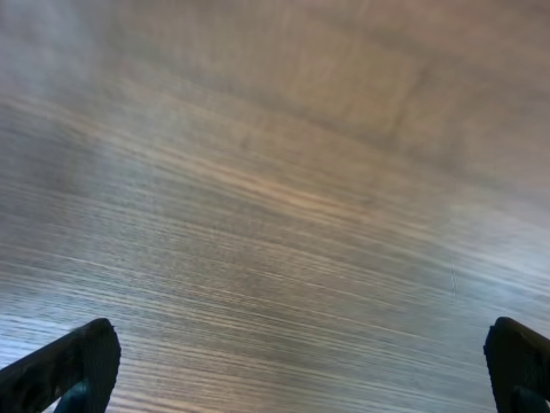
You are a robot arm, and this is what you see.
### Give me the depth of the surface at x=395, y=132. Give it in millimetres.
203 mm

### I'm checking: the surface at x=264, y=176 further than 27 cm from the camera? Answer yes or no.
no

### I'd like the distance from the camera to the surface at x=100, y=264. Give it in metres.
0.197 m

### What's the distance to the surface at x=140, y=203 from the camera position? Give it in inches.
7.7 in

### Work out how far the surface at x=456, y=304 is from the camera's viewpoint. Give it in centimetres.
21.7 cm

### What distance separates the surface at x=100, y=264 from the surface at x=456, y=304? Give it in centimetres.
20.2 cm

